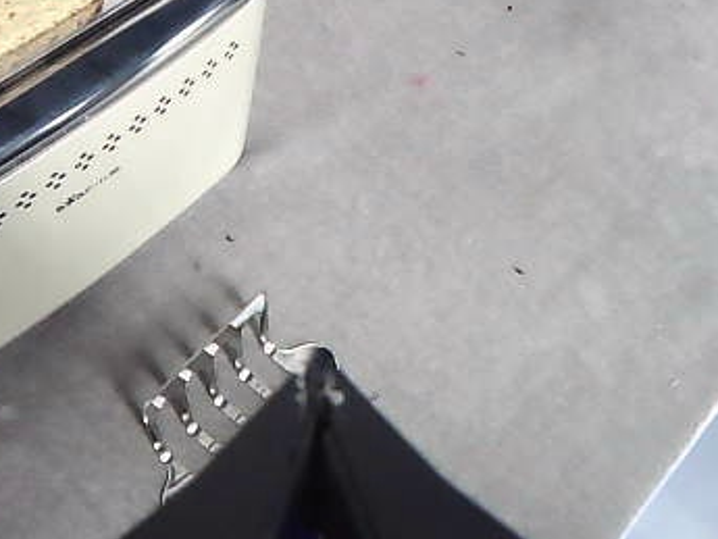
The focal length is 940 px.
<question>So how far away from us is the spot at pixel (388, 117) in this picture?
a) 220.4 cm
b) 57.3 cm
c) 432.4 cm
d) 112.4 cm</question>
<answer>b)</answer>
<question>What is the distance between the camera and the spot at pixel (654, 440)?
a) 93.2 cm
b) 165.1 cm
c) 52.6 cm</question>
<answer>c)</answer>
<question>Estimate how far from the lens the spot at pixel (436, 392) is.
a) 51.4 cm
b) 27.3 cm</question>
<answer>a)</answer>
